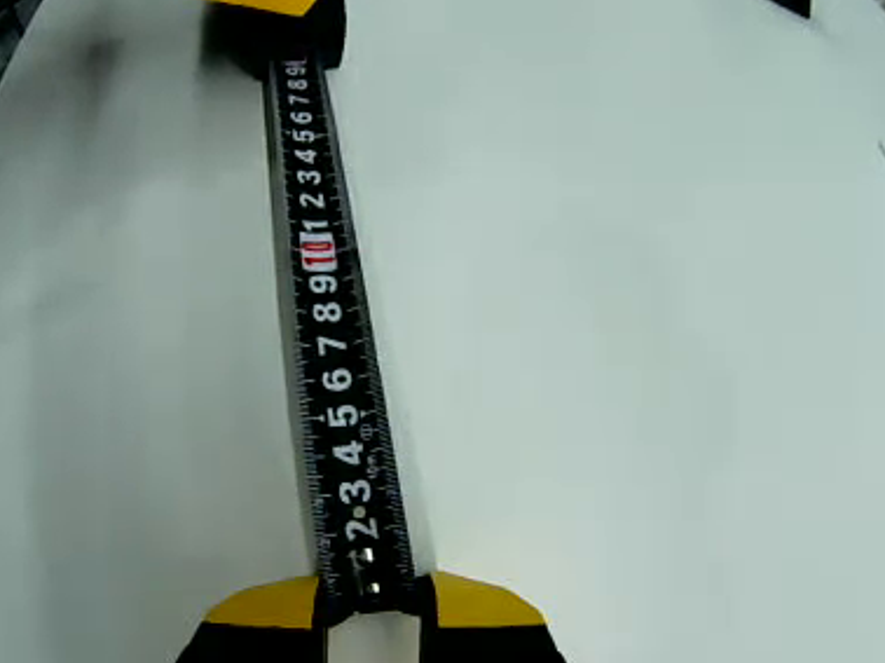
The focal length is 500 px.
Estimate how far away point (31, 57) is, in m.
0.220
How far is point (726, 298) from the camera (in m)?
0.152
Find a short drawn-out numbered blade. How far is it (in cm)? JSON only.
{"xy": [347, 448], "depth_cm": 11.8}
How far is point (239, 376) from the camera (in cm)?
14.7
